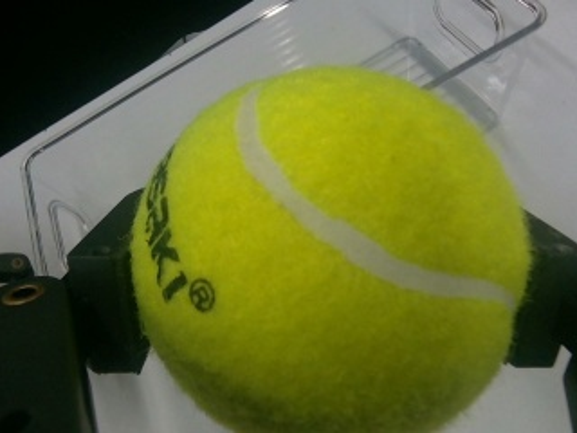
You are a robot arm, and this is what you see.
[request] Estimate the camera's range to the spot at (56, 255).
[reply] Roughly 0.200 metres
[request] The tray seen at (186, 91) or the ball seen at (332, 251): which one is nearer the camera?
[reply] The ball
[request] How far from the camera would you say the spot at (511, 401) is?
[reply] Roughly 0.178 metres
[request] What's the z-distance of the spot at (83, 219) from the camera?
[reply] Roughly 0.243 metres
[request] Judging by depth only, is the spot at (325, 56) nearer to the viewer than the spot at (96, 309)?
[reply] No
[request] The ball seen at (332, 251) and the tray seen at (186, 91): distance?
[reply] Roughly 0.225 metres
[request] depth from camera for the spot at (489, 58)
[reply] Roughly 0.171 metres
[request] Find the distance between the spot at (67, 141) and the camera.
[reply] Roughly 0.222 metres
